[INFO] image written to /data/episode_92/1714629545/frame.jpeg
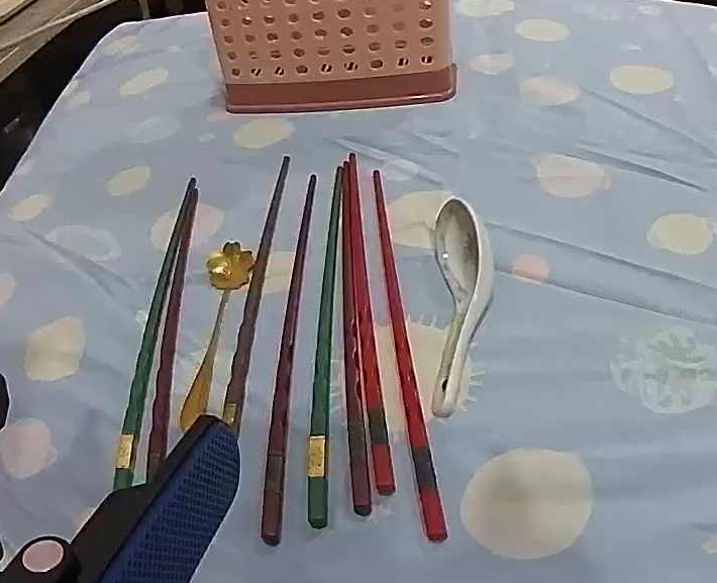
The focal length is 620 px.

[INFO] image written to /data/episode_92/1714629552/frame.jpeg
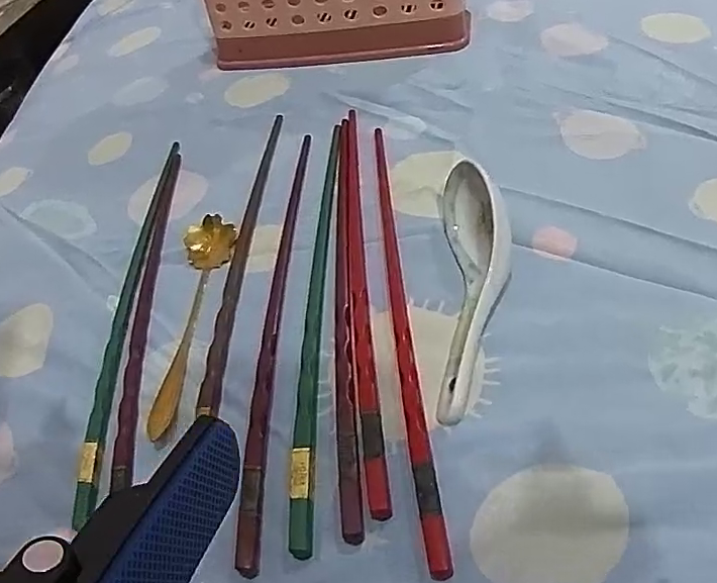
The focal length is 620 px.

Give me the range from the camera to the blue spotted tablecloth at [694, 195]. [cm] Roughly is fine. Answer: 27 centimetres
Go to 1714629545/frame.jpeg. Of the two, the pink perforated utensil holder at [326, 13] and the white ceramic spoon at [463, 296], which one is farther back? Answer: the pink perforated utensil holder
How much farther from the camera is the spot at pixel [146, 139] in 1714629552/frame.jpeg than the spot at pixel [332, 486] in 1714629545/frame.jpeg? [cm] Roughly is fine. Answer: 14 centimetres
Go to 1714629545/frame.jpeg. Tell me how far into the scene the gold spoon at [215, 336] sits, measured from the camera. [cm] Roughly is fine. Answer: 32 centimetres
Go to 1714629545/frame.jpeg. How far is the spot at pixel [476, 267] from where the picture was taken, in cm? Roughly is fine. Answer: 31 centimetres
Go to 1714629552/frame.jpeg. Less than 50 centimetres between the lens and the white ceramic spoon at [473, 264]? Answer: yes
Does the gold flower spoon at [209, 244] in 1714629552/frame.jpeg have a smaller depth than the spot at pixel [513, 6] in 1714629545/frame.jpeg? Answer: yes
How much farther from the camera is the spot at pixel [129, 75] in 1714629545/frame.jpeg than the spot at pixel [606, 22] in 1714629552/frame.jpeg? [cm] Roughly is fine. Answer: 19 centimetres
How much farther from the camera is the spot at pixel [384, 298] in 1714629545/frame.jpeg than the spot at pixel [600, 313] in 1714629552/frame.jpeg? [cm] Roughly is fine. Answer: 8 centimetres
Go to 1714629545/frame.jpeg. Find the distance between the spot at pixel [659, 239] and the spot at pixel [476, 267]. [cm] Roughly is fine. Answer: 11 centimetres
